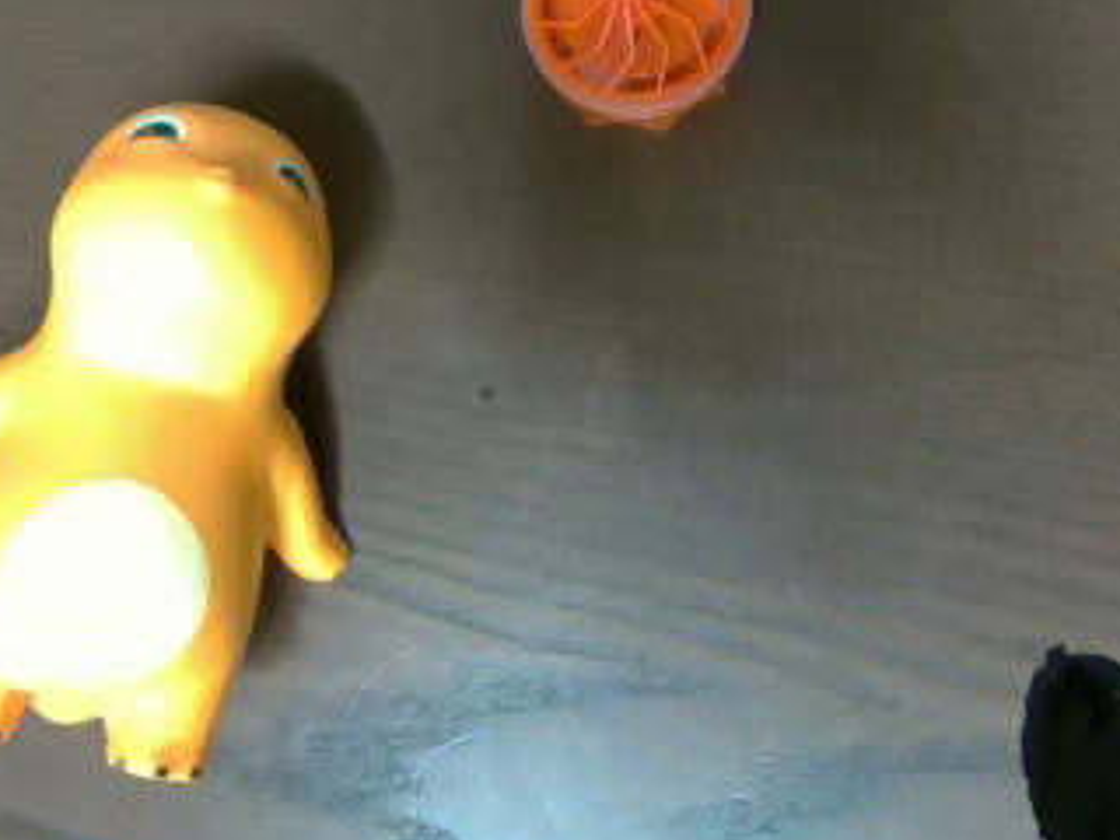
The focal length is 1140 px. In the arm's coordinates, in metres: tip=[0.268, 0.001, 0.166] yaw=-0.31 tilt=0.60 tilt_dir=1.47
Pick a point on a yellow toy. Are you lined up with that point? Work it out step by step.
Yellow toy: at (117, 435)
Where the gripper would land, going straight down: (577, 553)
Error right in the image: about -0.089 m
Error up in the image: about 0.025 m
Image right, in the arm's axes = (cos(yaw), sin(yaw)) = (cos(-0.31), sin(-0.31)) = (0.952, -0.305)
Image up, in the arm's axes = (-sin(yaw), cos(yaw)) = (0.305, 0.952)
Move = error right * image right + error up * image up = -0.089 * (0.952, -0.305) + 0.025 * (0.305, 0.952) = (-0.077, 0.051) m
Goal = tip + move = (0.268, 0.001) + (-0.077, 0.051) = (0.191, 0.052) m
Distance to move = sqrt((-0.077)^2 + 0.051^2) = 0.092 m
Lined up (within 0.02 m)? 0.092 >= 0.02, so no
